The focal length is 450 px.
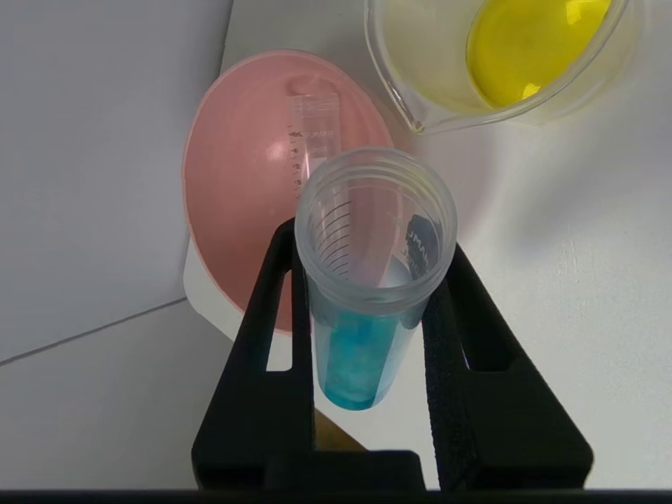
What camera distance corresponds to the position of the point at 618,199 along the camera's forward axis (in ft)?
0.726

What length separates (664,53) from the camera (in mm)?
202

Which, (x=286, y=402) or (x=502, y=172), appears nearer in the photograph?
(x=286, y=402)

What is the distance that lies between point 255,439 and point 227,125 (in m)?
0.235

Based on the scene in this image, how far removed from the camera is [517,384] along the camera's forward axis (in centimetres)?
7.5

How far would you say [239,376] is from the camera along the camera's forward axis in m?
0.078

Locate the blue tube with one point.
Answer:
[359,363]

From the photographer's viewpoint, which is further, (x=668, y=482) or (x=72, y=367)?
(x=72, y=367)

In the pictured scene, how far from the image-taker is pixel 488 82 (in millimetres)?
238

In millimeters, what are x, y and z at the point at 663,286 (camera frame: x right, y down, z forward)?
(156, 16, 219)

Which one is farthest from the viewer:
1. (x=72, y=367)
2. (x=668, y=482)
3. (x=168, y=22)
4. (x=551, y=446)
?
(x=72, y=367)

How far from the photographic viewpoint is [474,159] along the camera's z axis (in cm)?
25.6

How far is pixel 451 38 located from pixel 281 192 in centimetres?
13.9

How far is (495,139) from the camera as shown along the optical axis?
24.7cm

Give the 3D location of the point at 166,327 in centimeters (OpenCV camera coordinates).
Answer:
(-16.4, 7.3, 43.4)

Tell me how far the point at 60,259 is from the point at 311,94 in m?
0.207

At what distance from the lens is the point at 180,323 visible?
44.8cm

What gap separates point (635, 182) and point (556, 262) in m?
0.053

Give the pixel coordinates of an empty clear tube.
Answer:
(312, 132)
